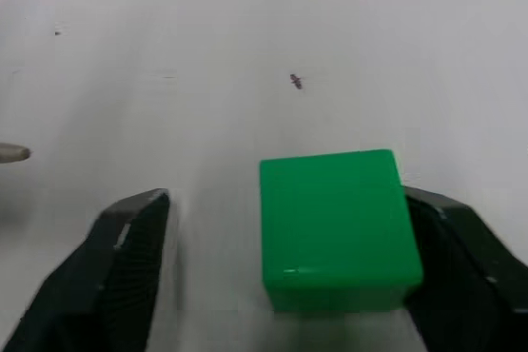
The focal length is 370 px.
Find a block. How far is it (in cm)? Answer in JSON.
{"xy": [340, 251], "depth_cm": 7.2}
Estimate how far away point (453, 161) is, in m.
0.11
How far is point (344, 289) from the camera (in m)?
0.07
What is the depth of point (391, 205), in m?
0.07
